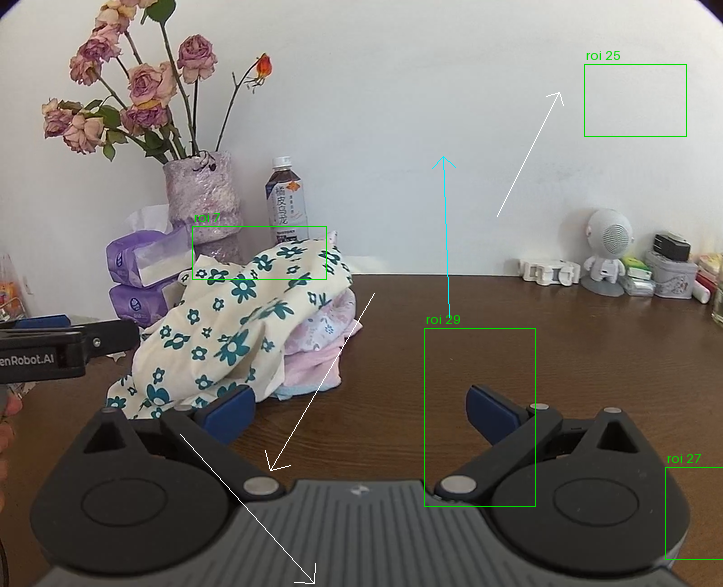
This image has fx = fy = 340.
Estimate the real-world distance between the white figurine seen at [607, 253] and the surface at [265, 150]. Approx. 0.598 metres
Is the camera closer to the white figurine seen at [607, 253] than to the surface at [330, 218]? Yes
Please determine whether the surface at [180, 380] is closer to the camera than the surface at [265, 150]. Yes
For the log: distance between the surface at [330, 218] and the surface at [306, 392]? Approx. 0.352 metres
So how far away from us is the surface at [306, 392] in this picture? Approx. 0.297 metres
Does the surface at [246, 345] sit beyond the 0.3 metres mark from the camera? No
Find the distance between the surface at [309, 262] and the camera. Approx. 0.340 metres
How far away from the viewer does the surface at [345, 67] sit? Approx. 0.445 metres
